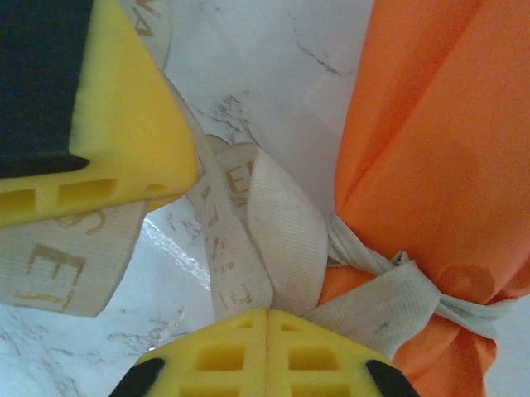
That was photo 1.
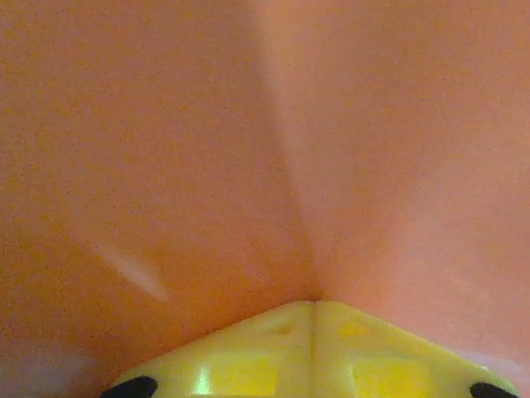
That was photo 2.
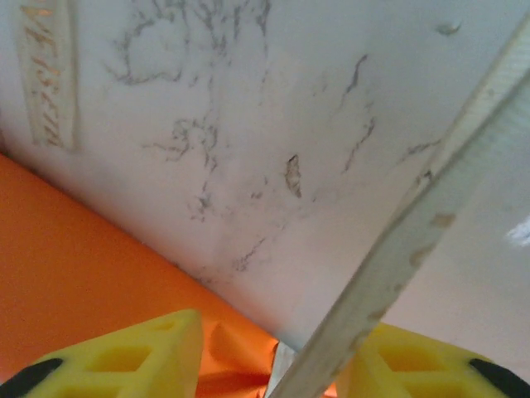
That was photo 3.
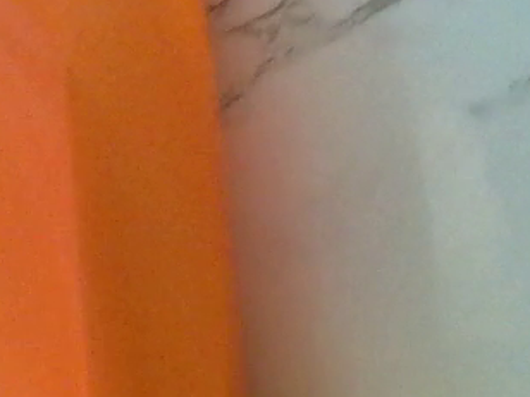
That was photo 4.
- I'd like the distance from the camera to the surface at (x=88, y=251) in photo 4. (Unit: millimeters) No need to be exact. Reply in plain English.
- Estimated at 92 mm.
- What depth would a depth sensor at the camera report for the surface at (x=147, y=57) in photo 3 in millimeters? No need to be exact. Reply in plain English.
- It's roughly 88 mm from the lens.
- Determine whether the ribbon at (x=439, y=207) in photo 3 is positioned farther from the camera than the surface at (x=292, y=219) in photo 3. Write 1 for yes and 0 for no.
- 0
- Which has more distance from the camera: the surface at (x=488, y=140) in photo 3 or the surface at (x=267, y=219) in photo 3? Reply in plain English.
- Probably the surface at (x=267, y=219) in photo 3.
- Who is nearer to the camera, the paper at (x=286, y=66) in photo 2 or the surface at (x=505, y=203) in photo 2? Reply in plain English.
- The nearer one is the paper at (x=286, y=66) in photo 2.
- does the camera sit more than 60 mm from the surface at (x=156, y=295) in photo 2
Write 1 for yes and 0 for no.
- 1
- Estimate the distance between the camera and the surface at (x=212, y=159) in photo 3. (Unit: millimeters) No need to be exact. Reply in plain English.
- About 102 mm from the camera.
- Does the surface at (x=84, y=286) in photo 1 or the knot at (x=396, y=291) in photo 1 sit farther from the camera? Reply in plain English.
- The knot at (x=396, y=291) in photo 1, by depth.
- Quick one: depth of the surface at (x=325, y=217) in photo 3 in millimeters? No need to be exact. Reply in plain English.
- It's roughly 97 mm from the lens.
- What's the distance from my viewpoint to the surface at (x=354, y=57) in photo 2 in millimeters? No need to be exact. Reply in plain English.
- Its depth is about 73 mm.
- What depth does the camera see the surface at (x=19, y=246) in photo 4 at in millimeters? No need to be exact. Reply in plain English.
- About 115 mm.
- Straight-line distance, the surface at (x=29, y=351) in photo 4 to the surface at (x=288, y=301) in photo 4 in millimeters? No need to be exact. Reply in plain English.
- The distance is about 52 mm.
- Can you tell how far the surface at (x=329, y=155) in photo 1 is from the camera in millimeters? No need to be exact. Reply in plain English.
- About 120 mm from the camera.
